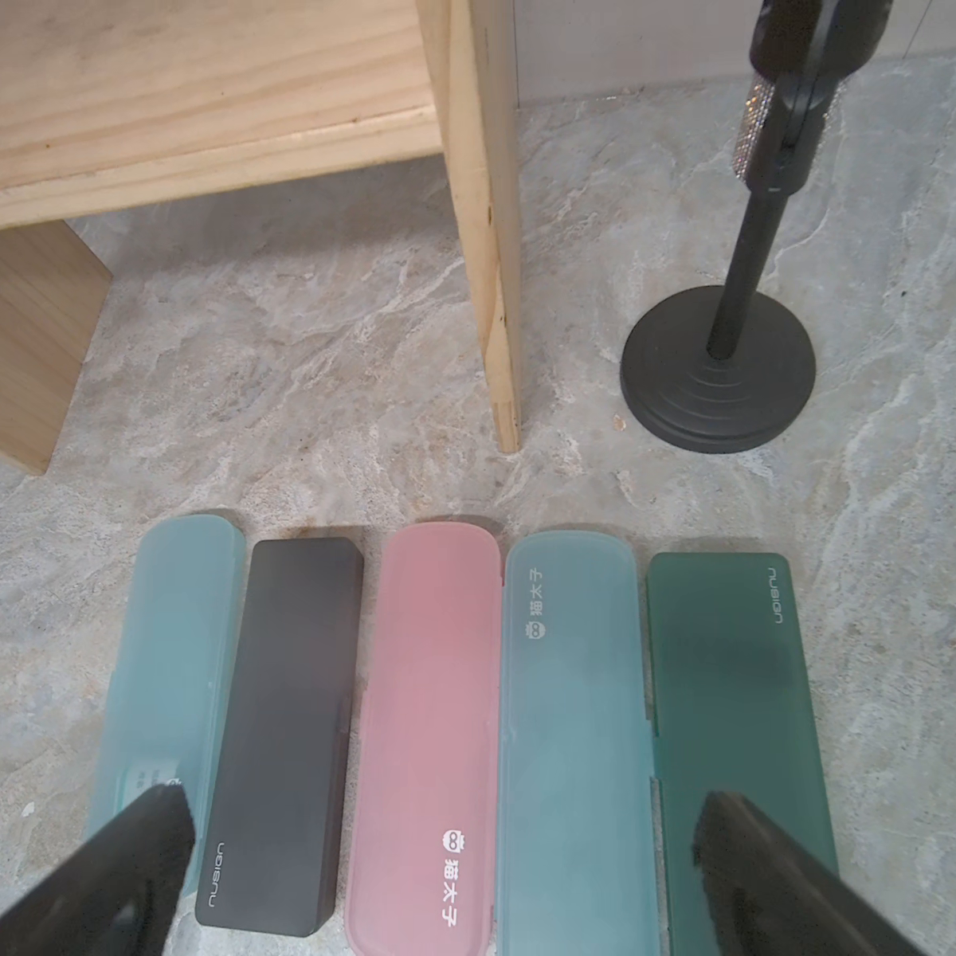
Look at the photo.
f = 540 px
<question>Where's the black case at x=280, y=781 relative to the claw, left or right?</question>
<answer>The black case at x=280, y=781? left.</answer>
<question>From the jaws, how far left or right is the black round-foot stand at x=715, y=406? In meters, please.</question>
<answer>For the black round-foot stand at x=715, y=406: 0.165 m right.</answer>
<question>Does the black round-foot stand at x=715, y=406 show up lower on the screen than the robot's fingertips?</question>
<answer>No.</answer>
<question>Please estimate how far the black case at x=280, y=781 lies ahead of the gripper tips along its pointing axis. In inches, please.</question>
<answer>5.6 in.</answer>
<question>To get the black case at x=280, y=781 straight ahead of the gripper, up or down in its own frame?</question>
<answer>To aim directly at the black case at x=280, y=781, the end effector must shift, in its own frame, down.</answer>
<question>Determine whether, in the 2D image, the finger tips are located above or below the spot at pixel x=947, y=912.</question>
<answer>The finger tips appear above the spot at pixel x=947, y=912 in the 2D image.</answer>
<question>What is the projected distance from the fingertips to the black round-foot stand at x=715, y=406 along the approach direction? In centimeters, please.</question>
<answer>Close to 25.6 cm.</answer>
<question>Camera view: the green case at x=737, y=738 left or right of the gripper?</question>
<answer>Should be right.</answer>
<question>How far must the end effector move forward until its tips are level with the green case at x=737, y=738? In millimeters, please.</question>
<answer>Close to 124 mm.</answer>
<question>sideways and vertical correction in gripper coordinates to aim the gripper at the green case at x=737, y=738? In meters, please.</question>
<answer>The in-plane displacement from the gripper axis to the green case at x=737, y=738 amounts to 0.142 m right and 0.122 m down.</answer>
